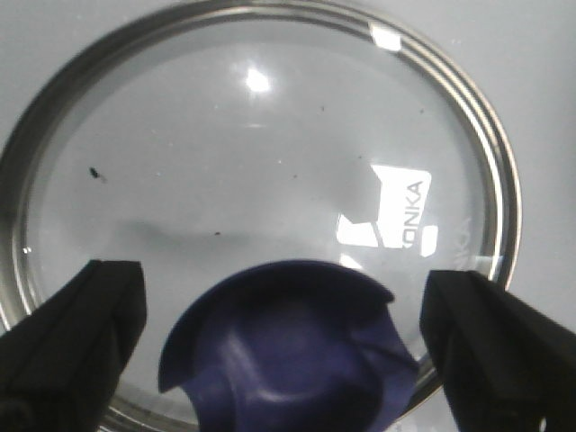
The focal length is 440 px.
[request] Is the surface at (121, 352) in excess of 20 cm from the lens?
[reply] no
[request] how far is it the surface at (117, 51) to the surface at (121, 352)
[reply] 7.9 cm
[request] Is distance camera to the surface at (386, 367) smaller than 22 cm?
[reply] yes
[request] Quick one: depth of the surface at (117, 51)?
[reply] 12.3 cm
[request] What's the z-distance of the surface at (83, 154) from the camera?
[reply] 13.2 cm
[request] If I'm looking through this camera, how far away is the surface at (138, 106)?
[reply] 13.0 cm
